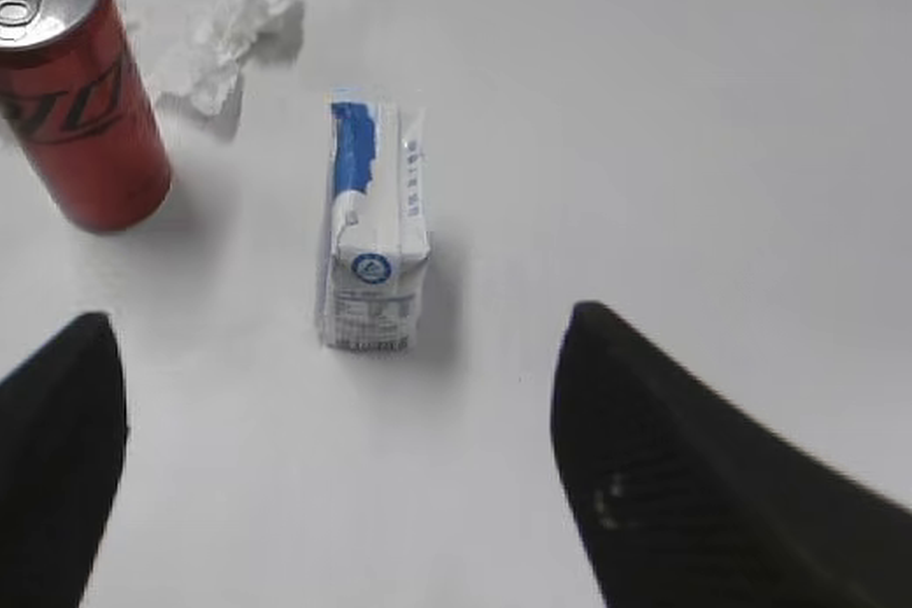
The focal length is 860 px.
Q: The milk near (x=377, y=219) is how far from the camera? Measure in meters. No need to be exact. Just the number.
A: 0.29
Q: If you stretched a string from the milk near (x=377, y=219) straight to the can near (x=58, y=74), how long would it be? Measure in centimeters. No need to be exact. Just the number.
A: 12
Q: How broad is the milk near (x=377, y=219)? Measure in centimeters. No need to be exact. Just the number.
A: 3
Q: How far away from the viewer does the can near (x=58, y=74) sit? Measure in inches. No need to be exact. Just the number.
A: 11
